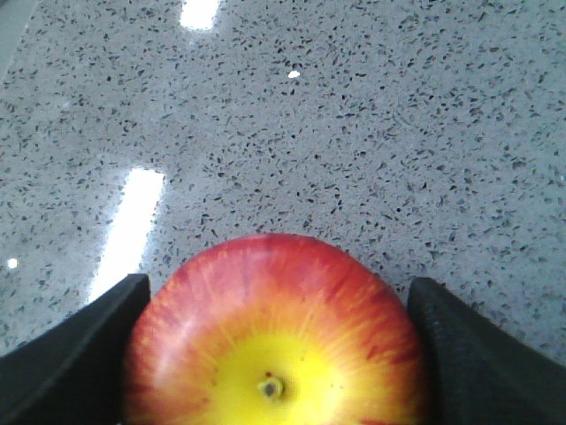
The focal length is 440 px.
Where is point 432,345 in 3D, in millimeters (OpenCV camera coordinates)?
(32, 31, 92)

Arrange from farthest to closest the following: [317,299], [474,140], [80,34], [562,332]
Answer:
[80,34] → [474,140] → [562,332] → [317,299]

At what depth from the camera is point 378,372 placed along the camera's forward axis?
0.275 ft

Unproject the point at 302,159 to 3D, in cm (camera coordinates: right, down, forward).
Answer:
(0.8, -1.5, 17.0)

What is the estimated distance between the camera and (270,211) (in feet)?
0.540

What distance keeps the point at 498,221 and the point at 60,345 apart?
0.141 meters

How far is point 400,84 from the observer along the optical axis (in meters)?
0.176

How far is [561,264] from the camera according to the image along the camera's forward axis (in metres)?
0.150

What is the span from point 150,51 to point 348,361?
0.161 meters

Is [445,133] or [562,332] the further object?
[445,133]

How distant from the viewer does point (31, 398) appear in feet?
0.209

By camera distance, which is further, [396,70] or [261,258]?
[396,70]

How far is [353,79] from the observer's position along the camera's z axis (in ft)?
0.588

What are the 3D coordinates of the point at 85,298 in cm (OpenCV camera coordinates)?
(-7.2, 3.6, 16.1)

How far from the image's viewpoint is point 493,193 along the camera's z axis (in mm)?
159

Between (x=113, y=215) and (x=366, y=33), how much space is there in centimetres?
12.8

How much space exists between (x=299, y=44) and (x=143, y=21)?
0.072 m

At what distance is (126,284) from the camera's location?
107 millimetres

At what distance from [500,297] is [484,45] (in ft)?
0.330

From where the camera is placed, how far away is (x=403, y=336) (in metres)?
0.090

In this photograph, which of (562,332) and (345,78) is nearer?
(562,332)

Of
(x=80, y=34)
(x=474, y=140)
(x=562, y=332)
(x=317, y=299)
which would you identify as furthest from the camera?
(x=80, y=34)

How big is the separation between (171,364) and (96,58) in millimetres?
155
